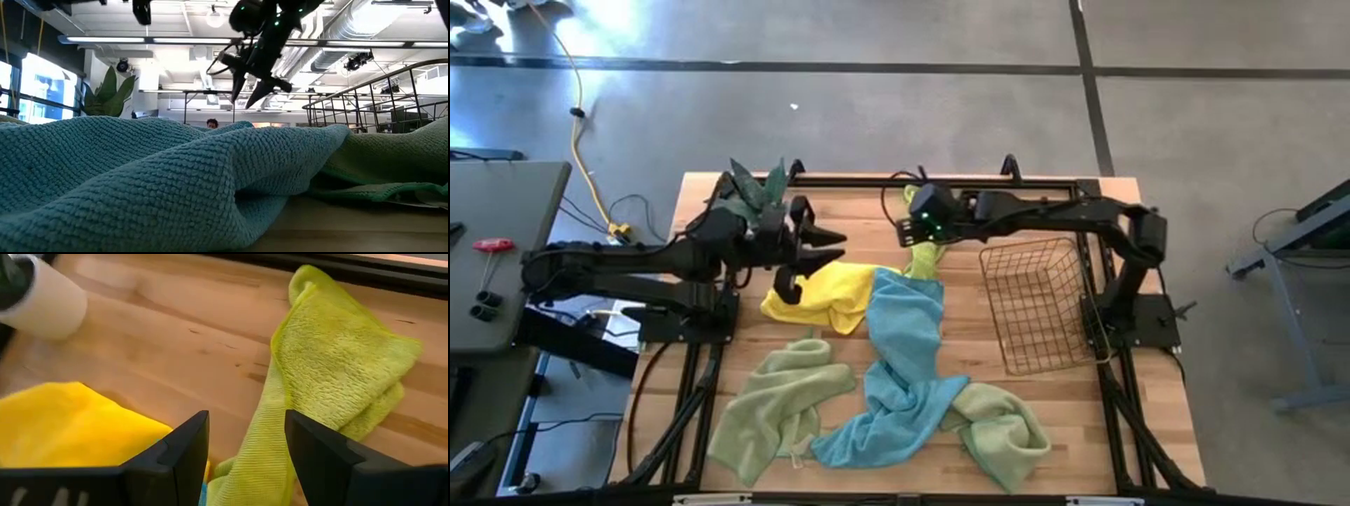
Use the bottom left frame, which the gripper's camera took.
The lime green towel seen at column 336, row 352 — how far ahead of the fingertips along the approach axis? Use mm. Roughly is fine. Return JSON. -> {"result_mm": 122}
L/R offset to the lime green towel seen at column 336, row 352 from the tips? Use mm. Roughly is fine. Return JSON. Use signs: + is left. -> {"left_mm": -96}
